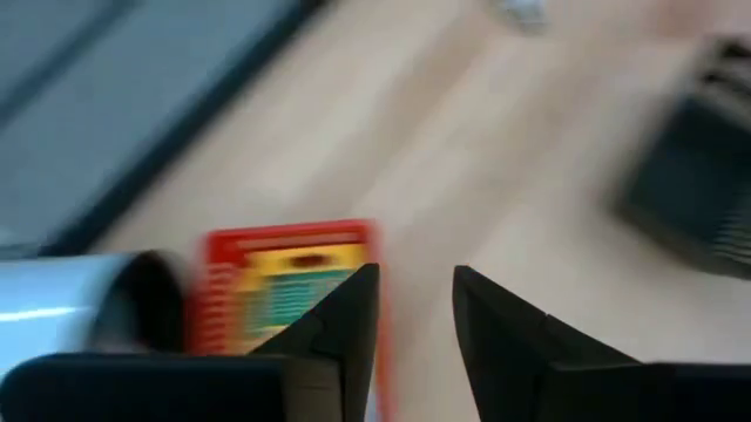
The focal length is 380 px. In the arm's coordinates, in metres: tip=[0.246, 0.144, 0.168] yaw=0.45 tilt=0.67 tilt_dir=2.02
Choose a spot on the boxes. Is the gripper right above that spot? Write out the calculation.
Boxes: at (286, 291)
Where the gripper would land: (394, 317)
Offset right in the picture: about -0.071 m
Offset up in the picture: about 0.014 m
Picture right, in the arm's axes = (cos(yaw), sin(yaw)) = (cos(0.45), sin(0.45)) = (0.900, 0.435)
Picture up, in the arm's axes = (-sin(yaw), cos(yaw)) = (-0.435, 0.900)
Move = offset right * picture right + offset up * picture up = -0.071 * (0.900, 0.435) + 0.014 * (-0.435, 0.900) = (-0.070, -0.018) m
Goal = tip + move = (0.246, 0.144) + (-0.070, -0.018) = (0.176, 0.126) m
Distance to move = sqrt((-0.070)^2 + (-0.018)^2) = 0.072 m
Lined up (within 0.02 m)? 0.072 >= 0.02, so no
